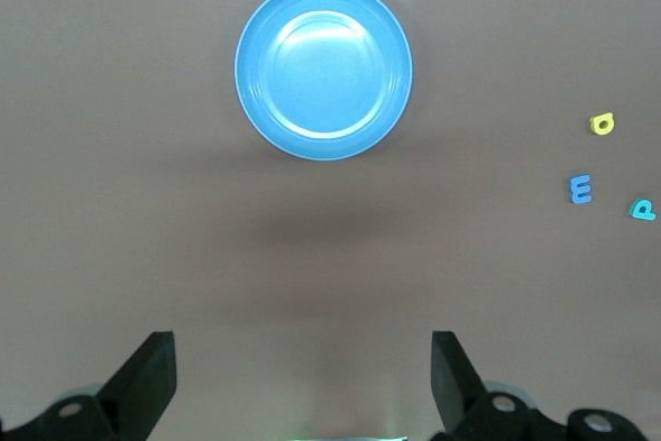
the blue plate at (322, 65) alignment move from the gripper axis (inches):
left by 0.1; up by 6.3
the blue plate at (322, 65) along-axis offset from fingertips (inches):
13.8
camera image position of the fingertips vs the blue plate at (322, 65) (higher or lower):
lower
